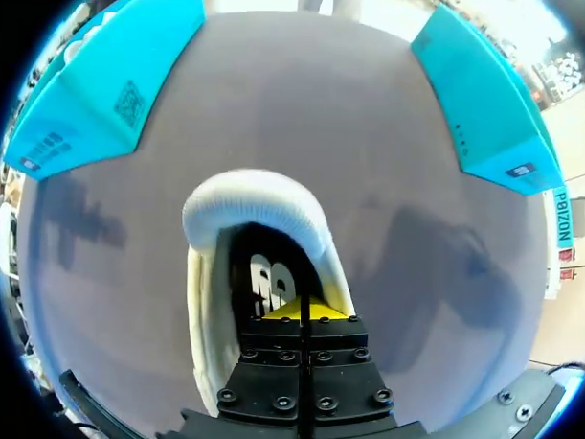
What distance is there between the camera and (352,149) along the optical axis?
0.186m

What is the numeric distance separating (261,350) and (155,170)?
0.188 meters

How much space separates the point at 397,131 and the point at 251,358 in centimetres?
24.8

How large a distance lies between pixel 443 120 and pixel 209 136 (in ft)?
1.042

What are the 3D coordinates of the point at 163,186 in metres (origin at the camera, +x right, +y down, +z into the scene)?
(-0.124, -0.032, 0.163)

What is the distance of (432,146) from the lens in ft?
0.658

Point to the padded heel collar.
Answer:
[254, 193]

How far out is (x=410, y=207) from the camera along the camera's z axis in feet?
0.601

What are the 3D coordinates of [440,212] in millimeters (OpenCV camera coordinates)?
(171, -9, 187)

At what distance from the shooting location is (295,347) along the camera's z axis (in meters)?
0.071

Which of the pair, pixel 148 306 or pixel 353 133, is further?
pixel 353 133

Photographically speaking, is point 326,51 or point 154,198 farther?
point 326,51

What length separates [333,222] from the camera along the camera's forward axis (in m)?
0.173

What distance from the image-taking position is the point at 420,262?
0.176 meters

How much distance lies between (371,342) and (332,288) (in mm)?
125

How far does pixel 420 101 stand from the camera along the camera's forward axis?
213mm

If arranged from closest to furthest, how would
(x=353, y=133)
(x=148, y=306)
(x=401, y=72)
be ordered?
(x=148, y=306)
(x=353, y=133)
(x=401, y=72)

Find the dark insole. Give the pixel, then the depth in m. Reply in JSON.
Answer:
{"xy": [263, 280], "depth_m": 0.120}

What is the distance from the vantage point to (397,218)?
18.0 cm
